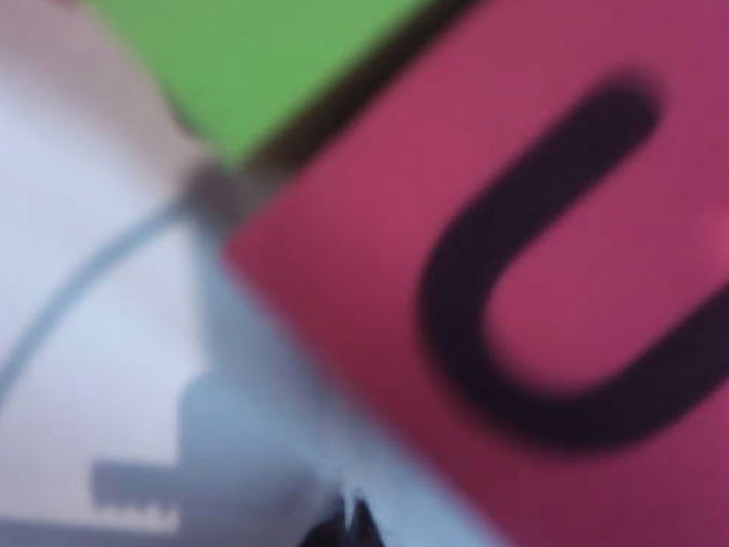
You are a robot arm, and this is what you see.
The photo places the green block at (283, 13) at a depth of 6 centimeters.
The actual distance between the spot at pixel (59, 299) and the spot at pixel (172, 3) is close to 8 centimeters.
In camera coordinates, the spot at pixel (146, 366) has a depth of 12 centimeters.
The distance between the lens and the spot at pixel (59, 299) is 12 centimeters.
The spot at pixel (69, 78) has a depth from the camera of 12 centimeters.
The spot at pixel (28, 426) lies at roughly 12 centimeters from the camera.
The distance from the camera to the spot at pixel (693, 79) is 5 centimeters.
